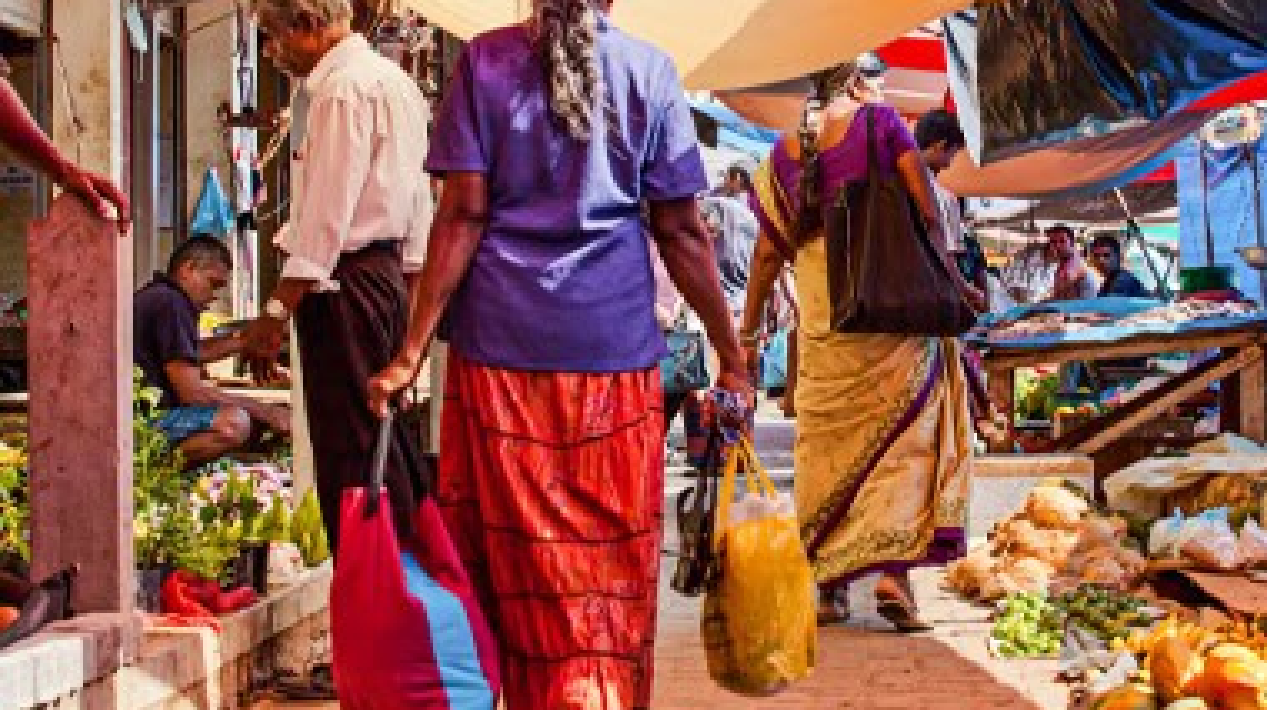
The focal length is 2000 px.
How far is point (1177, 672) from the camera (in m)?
4.793
